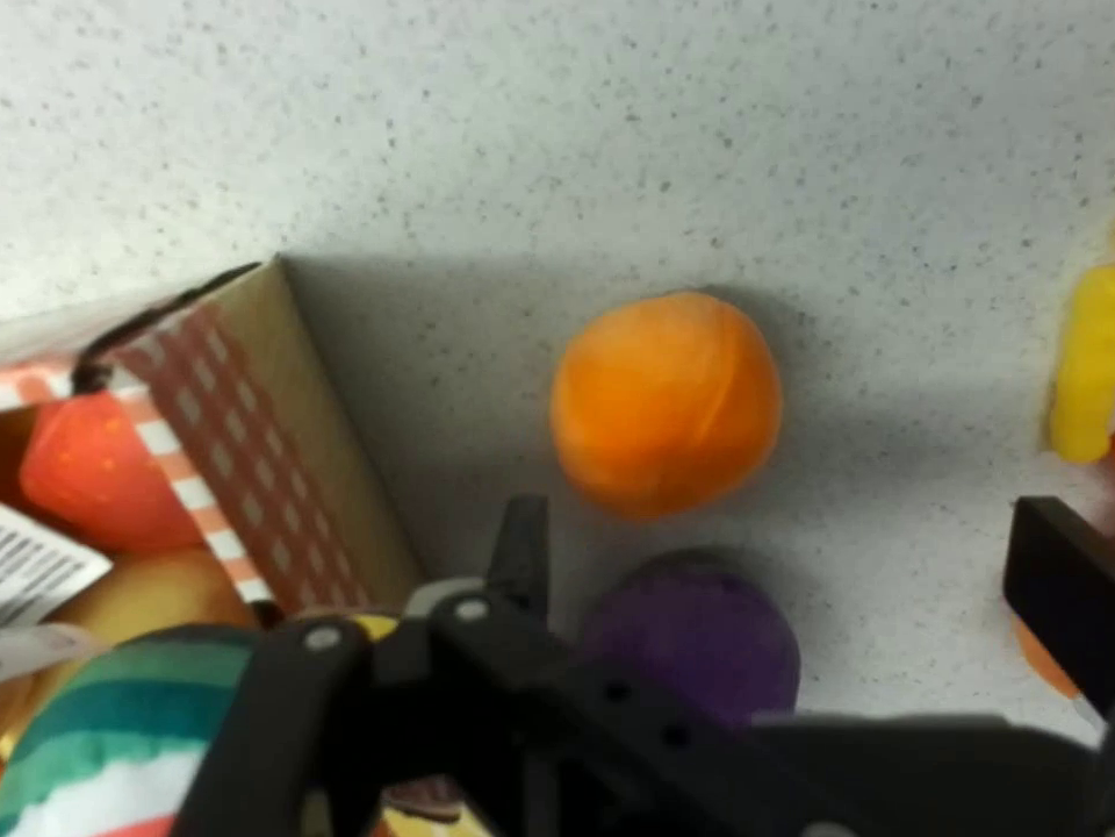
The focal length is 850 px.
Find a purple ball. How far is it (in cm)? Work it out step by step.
Position in the image: (702, 641)
Opposite edges: (614, 585), (801, 677)
Size in the image = √((801 − 614)² + (677 − 585)²) = 208 px
Actual size ≈ 5.9 cm
Distance = focal length × actual size ÷ size in the image = 850 × 5.9 ÷ 208 = 24.1 cm
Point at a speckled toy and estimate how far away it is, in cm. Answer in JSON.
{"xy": [98, 471], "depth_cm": 18.1}
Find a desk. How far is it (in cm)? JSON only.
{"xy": [382, 152], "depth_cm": 20.0}
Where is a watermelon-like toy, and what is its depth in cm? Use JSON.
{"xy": [121, 712], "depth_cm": 14.1}
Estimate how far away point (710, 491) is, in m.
0.20
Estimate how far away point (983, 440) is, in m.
0.24
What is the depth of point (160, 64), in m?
0.19
